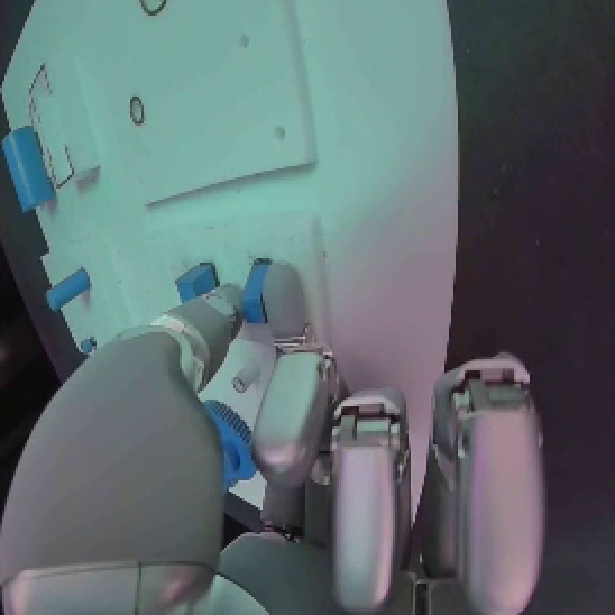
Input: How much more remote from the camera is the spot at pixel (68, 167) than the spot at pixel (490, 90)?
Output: 76mm.
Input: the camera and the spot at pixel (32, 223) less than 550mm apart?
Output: Yes.
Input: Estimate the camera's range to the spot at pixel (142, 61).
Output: 121mm.
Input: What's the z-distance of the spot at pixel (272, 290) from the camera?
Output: 122mm.
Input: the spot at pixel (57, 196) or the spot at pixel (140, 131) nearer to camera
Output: The spot at pixel (140, 131).
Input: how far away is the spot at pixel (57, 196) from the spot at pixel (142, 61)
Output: 181mm.
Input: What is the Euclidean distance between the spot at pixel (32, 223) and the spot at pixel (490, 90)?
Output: 467mm.
